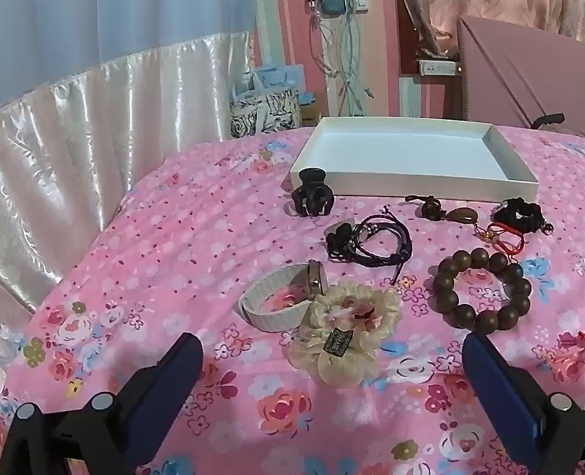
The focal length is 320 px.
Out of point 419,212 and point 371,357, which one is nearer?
point 371,357

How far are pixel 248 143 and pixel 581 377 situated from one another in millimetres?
622

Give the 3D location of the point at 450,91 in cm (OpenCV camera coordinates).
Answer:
(62.5, -60.4, 107.7)

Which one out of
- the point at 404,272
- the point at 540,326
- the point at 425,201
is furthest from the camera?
the point at 425,201

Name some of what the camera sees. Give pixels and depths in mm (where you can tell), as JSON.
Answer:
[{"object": "shallow white tray", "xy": [510, 187], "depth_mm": 323}, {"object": "white band", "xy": [269, 315]}, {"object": "cream flower scrunchie", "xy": [346, 330], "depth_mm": 215}, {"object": "brown bead bracelet", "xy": [482, 297]}, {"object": "black scrunchie", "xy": [521, 212], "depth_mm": 306}, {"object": "satin drape", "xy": [48, 166]}]

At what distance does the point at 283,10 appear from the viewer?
0.982 meters

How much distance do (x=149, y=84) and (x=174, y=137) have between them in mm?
171

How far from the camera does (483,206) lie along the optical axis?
342mm

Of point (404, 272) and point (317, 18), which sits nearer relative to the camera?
point (404, 272)

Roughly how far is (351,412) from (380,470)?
0.158 ft

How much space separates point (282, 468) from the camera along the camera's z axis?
0.519ft

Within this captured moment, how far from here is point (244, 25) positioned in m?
1.012

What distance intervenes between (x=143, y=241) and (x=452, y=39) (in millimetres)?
1290

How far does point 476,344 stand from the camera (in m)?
0.088

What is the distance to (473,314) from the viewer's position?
0.694 ft

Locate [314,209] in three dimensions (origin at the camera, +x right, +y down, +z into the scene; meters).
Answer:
(0.025, -0.033, 0.367)

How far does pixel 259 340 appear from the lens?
24.4cm

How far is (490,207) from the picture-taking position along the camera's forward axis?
1.107ft
